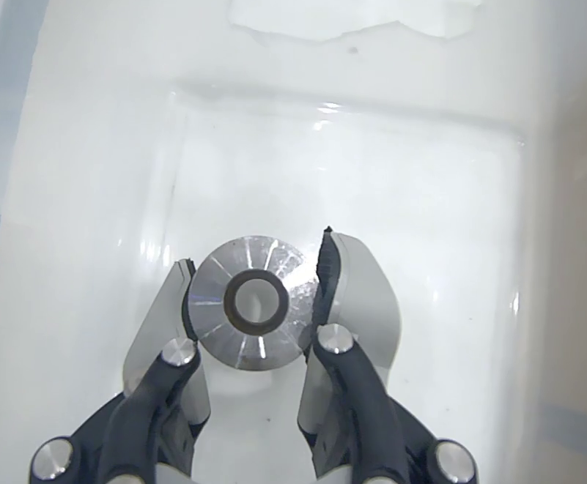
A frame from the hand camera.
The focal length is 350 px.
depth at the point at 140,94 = 15.6 cm
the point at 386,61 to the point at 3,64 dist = 12.6 cm
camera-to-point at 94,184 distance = 12.8 cm
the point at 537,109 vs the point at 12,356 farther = The point at 537,109
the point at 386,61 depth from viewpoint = 14.1 cm
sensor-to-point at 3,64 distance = 6.7 cm
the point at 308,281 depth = 10.9 cm
